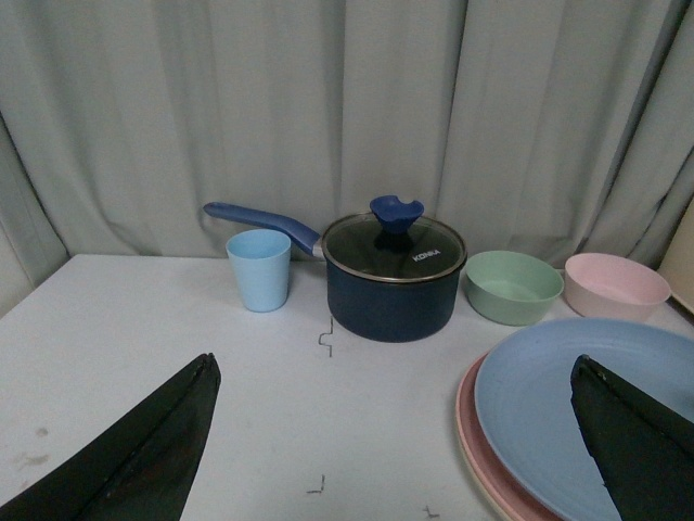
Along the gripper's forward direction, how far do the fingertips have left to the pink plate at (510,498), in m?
0.112 m forward.
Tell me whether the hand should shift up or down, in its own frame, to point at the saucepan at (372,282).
Go down.
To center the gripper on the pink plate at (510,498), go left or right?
From what I can see, right.
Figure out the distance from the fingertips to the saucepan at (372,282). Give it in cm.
Around 35.2 cm, I'd say.
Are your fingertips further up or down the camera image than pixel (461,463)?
The fingertips are further up in the camera image.
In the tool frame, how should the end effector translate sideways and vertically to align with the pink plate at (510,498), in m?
You'd move 0.112 m right and 0.239 m down.
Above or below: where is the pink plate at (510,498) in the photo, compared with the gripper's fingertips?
The pink plate at (510,498) appears below the gripper's fingertips in the photo.
